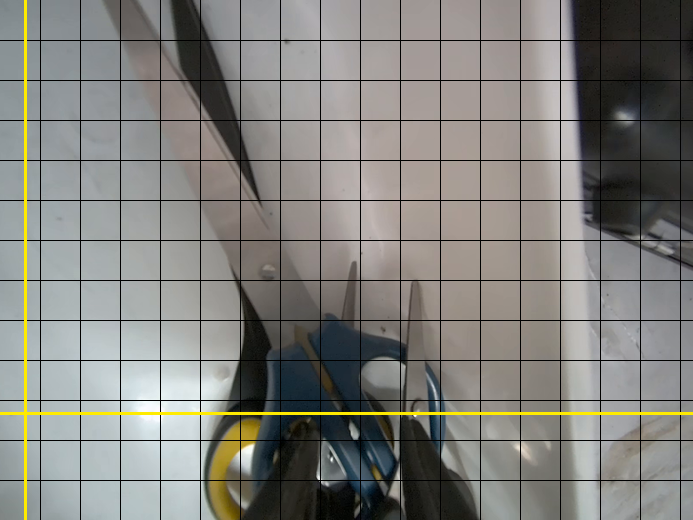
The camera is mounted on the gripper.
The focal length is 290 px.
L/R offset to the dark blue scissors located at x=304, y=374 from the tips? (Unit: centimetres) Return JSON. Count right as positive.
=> {"right_cm": -1.6}
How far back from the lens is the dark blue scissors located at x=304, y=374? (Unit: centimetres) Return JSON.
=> {"estimate_cm": 8.3}
